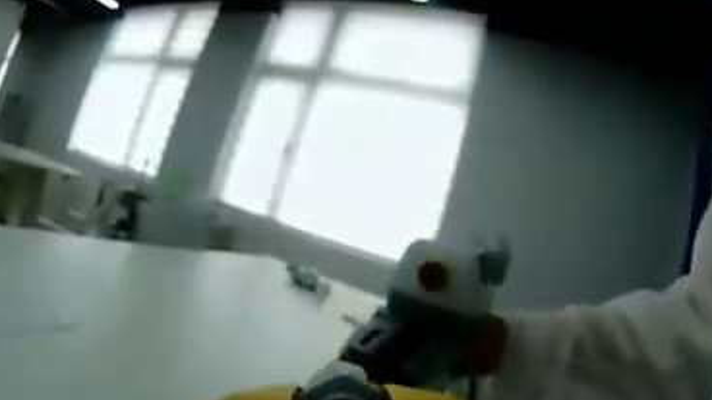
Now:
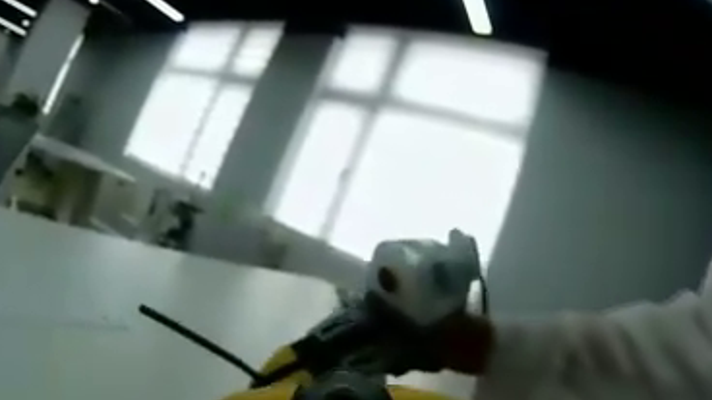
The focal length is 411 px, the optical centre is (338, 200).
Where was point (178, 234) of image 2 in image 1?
[128, 225]
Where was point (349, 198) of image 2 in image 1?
[294, 173]
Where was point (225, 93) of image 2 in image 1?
[164, 78]
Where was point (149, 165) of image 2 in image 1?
[93, 157]
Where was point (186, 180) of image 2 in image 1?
[131, 169]
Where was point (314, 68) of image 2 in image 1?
[251, 46]
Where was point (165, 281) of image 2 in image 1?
[118, 274]
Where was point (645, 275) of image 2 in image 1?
[597, 231]
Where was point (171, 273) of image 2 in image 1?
[124, 265]
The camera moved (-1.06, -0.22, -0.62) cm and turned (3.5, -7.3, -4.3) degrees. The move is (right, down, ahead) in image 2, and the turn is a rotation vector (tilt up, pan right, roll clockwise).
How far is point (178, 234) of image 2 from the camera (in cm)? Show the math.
In image 1: (128, 225)
Lens distortion: too large to triangulate
Depth: about 295.2 cm
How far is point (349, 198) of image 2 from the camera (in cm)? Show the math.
In image 1: (294, 173)
Lens distortion: small
With the camera's turn undone = (294, 173) rotated by (-3.5, 7.3, 4.3) degrees = (348, 197)
Shift in x = 348 - 349 = -1 px, too small to triangulate
Depth: about 282.8 cm
